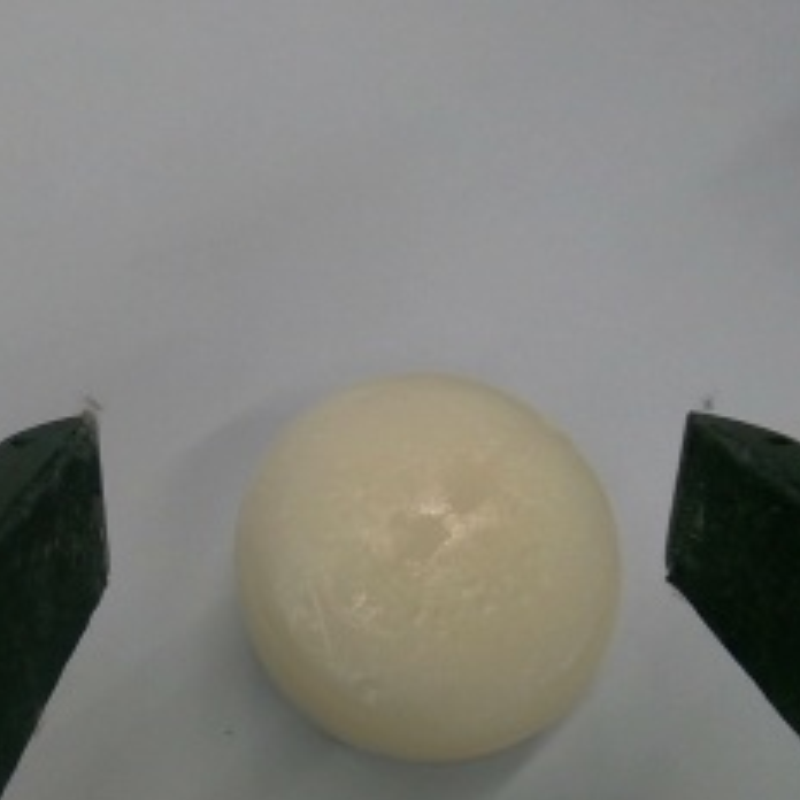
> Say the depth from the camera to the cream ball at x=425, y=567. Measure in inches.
4.6 inches
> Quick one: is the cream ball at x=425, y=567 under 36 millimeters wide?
no
